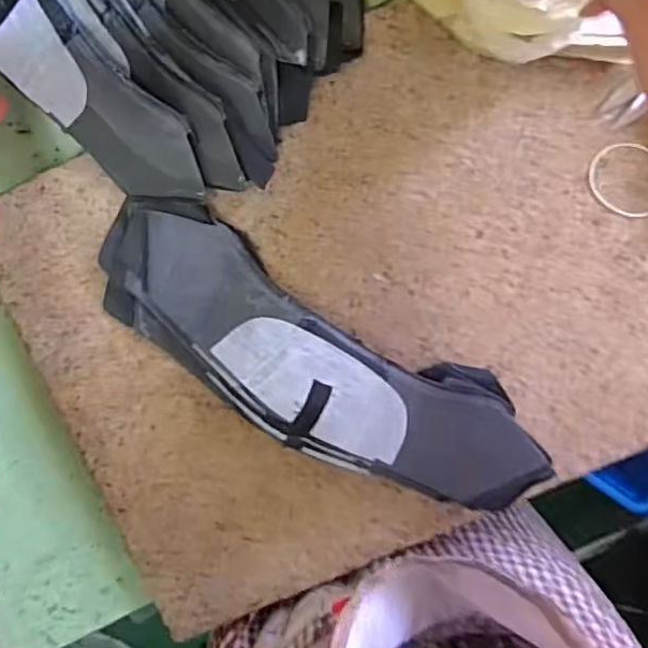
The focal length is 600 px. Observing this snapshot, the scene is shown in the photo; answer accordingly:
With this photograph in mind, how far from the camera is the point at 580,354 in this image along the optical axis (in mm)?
506

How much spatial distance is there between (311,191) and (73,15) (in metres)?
0.211

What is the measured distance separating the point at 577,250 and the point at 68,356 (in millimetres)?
398

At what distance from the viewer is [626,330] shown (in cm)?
50.3

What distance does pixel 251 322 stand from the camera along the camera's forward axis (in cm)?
43.5

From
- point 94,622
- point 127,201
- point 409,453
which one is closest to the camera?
point 127,201

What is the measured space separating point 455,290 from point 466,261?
0.077 feet

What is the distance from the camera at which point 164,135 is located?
0.384m

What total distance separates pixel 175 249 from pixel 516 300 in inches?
10.20

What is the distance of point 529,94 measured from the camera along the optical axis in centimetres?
44.5

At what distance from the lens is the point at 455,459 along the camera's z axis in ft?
1.624

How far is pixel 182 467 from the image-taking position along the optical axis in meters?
0.495

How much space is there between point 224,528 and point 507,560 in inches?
9.09

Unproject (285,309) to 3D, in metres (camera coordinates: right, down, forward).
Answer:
(-0.030, -0.014, 0.439)

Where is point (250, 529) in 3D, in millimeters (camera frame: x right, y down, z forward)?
(-64, 157, 516)

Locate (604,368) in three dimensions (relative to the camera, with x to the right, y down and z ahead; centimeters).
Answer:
(20.5, 2.5, 51.1)

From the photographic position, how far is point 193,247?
429 mm

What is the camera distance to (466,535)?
1.907 feet

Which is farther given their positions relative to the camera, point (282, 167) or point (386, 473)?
point (386, 473)

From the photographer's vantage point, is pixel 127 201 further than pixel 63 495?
No

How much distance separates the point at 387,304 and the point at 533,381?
125 millimetres

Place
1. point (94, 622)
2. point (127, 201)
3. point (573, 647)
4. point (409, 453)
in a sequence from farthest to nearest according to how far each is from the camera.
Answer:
1. point (94, 622)
2. point (409, 453)
3. point (127, 201)
4. point (573, 647)
